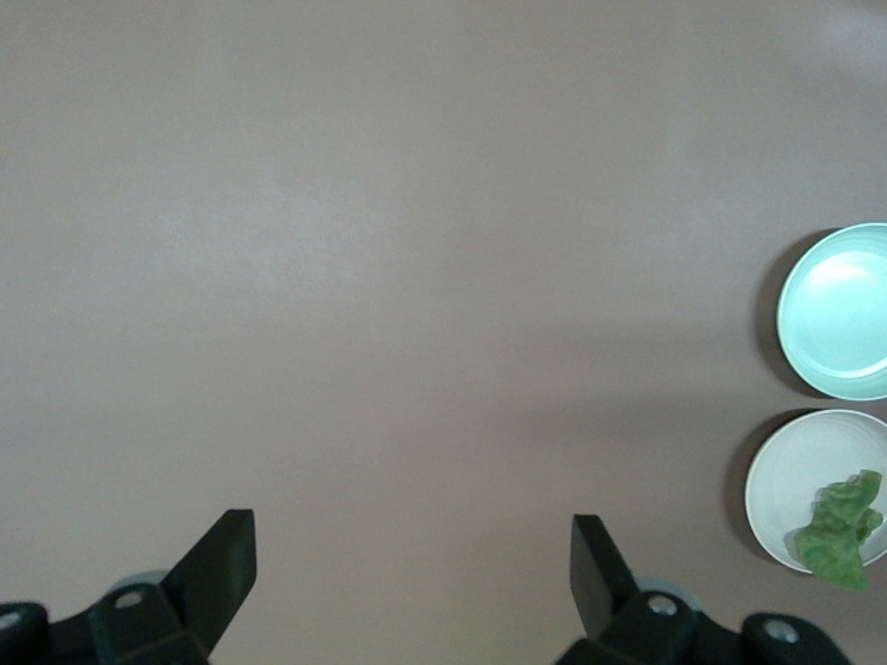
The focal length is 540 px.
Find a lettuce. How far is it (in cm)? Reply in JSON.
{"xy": [846, 520], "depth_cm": 61.2}
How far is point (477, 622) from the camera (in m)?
0.66
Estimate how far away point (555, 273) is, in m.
0.61
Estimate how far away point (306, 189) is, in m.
0.60
